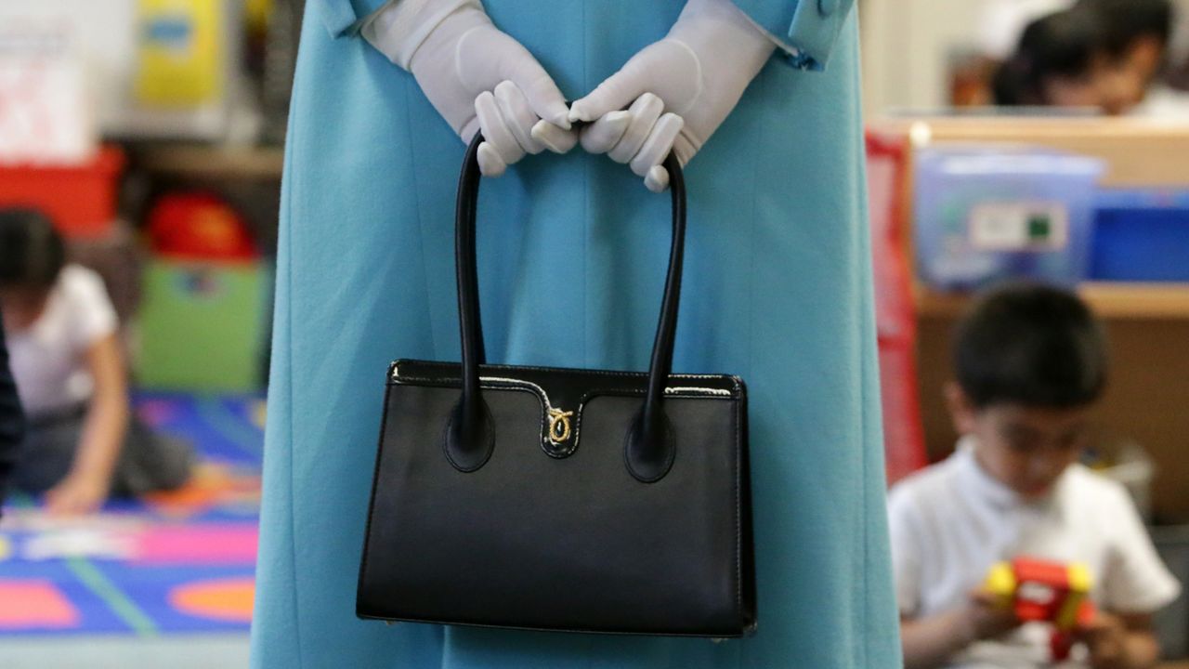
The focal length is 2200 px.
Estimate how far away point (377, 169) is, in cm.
149.9
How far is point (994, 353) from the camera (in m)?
2.146
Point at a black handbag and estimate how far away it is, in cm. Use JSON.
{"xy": [559, 485], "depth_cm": 143.0}
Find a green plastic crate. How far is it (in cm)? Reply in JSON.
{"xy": [202, 326], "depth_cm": 424.5}
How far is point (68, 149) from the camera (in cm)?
395.2
